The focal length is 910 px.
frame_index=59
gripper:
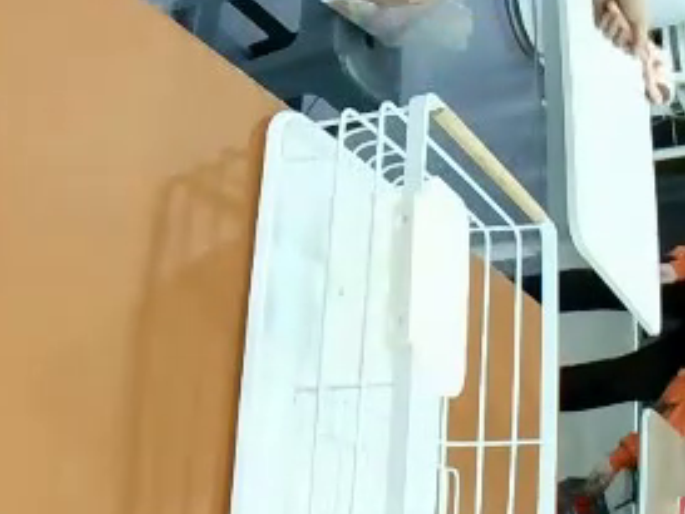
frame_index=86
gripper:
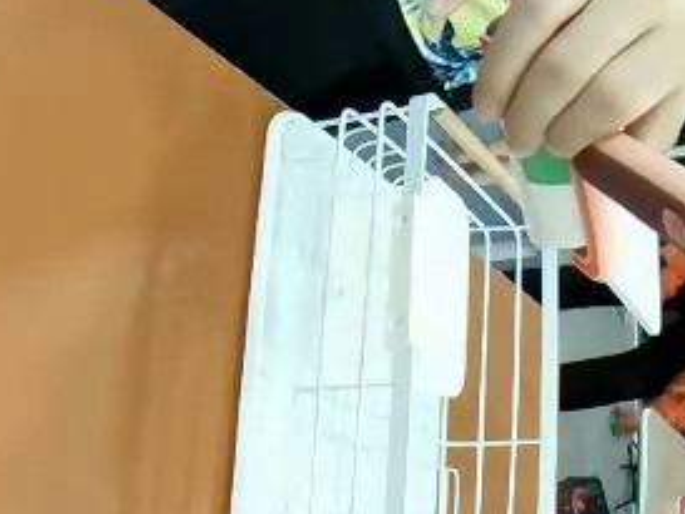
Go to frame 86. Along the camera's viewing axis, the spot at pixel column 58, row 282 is 52.3cm out.
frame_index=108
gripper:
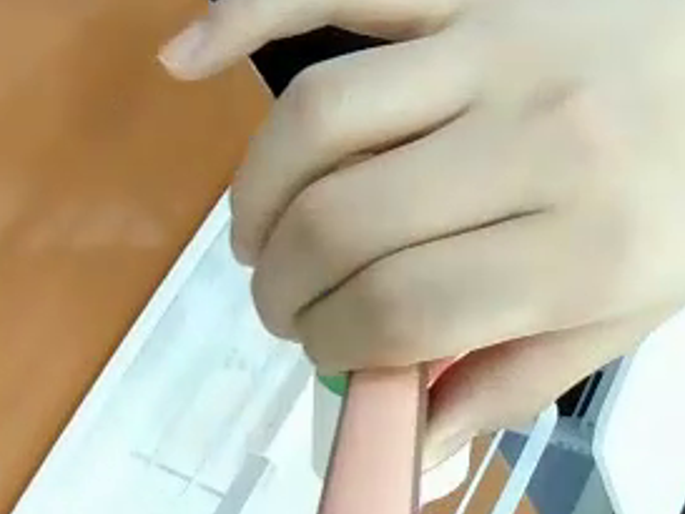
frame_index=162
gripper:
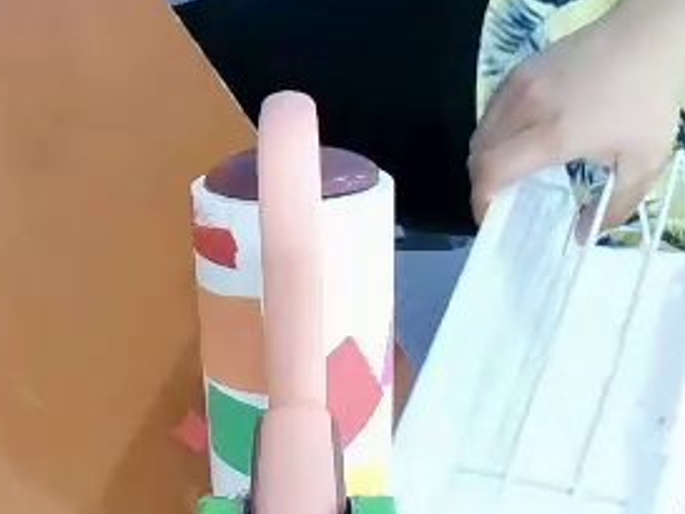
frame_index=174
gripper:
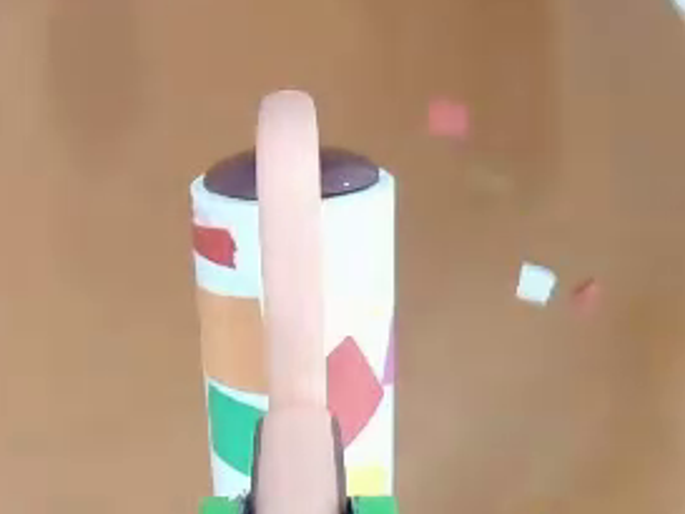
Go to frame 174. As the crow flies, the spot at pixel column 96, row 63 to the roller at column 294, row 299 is 33.0cm.
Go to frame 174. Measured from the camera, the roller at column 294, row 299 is 14.8cm away.
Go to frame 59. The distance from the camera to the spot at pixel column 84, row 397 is 53.0cm.
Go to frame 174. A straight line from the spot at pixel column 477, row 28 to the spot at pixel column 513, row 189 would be 10.6cm long.
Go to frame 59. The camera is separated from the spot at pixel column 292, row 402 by 71.0cm.
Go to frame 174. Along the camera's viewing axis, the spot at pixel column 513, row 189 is 58.6cm out.
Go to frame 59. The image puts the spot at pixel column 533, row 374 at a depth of 122.4cm.
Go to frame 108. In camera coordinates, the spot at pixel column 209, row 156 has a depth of 56.3cm.
